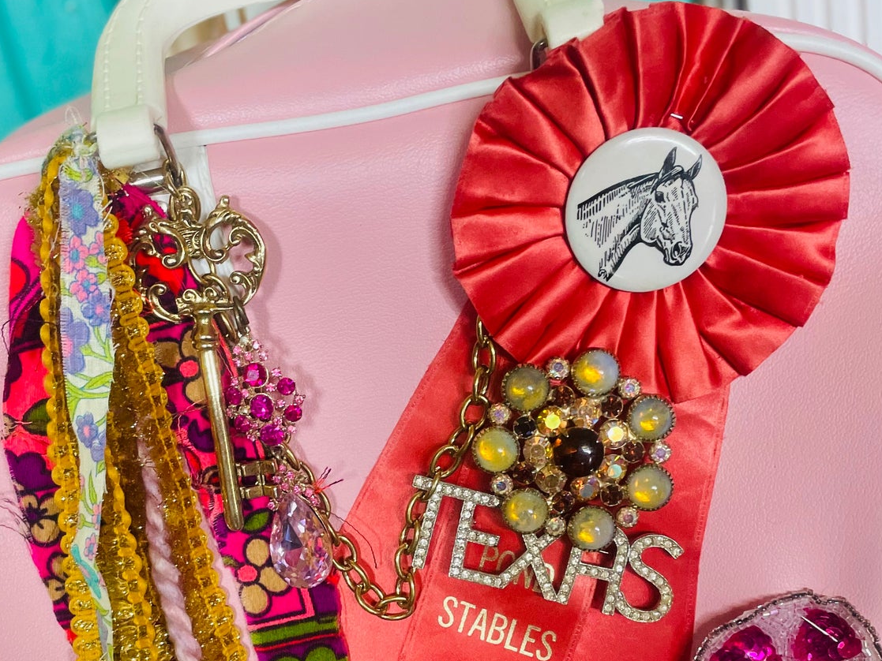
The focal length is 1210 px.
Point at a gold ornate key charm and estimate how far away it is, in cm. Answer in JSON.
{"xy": [206, 297], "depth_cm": 30.7}
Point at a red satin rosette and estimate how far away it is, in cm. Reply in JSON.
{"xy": [751, 162], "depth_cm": 30.2}
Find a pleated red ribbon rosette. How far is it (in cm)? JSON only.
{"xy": [677, 353], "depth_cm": 30.9}
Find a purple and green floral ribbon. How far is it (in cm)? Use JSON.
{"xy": [265, 595], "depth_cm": 32.5}
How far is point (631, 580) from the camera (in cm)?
32.8
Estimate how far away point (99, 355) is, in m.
0.30
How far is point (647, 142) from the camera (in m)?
0.30
